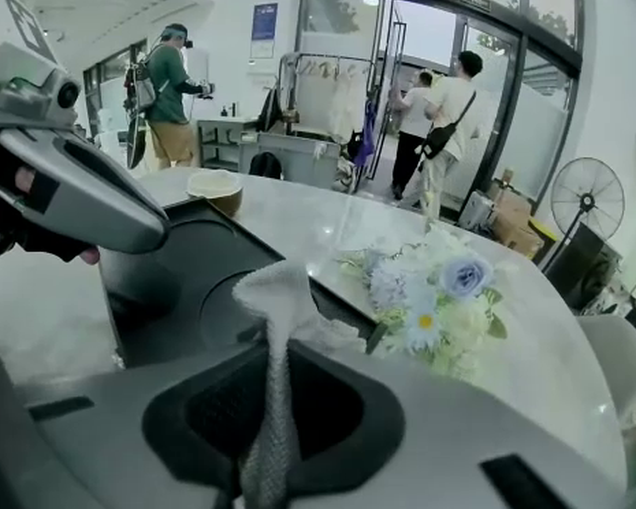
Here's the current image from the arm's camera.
Prompt: Estimate depth: the point at x=229, y=192.
Response: It's 0.30m away.

Prompt: i need the depth for the point at x=365, y=174
Response: I'd say 2.54m.

Prompt: How far does the camera sit from the point at x=335, y=59?
Response: 1.66m.

Prompt: So how far away from us is the point at x=436, y=320 in this picture?
Response: Its depth is about 0.16m.

Prompt: What's the camera's distance to the point at x=203, y=84?
Response: About 1.26m from the camera.

